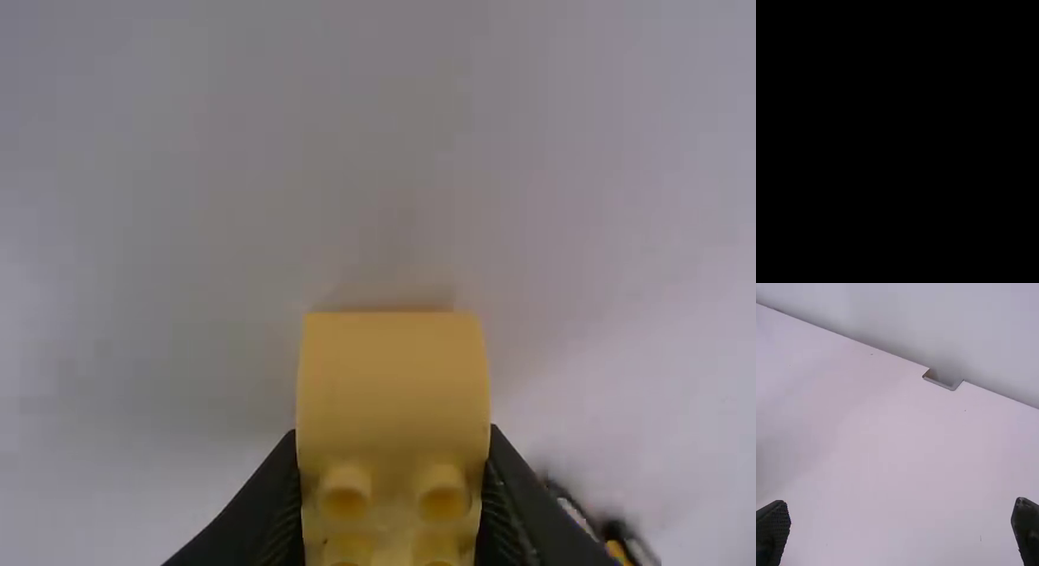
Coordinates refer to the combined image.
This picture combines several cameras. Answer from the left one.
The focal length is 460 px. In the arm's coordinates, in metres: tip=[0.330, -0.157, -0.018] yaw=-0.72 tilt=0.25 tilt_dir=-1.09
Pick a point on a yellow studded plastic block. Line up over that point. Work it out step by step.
Yellow studded plastic block: at (393, 382)
Spot straight below the gripper: (390, 454)
Error right in the image ~ -0.001 m
Error up in the image ~ 0.026 m
Image right, in the arm's axes = (cos(yaw), sin(yaw)) = (cos(-0.72), sin(-0.72)) = (0.752, -0.659)
Image up, in the arm's axes = (-sin(yaw), cos(yaw)) = (0.659, 0.752)
Move = error right * image right + error up * image up = -0.001 * (0.752, -0.659) + 0.026 * (0.659, 0.752) = (0.016, 0.020) m
New position = tip + move = (0.330, -0.157) + (0.016, 0.020) = (0.346, -0.137) m
Distance to move = sqrt(0.016**2 + 0.020**2) = 0.026 m
Lined up to begin with (within 0.02 m)? 0.026 >= 0.02, so no
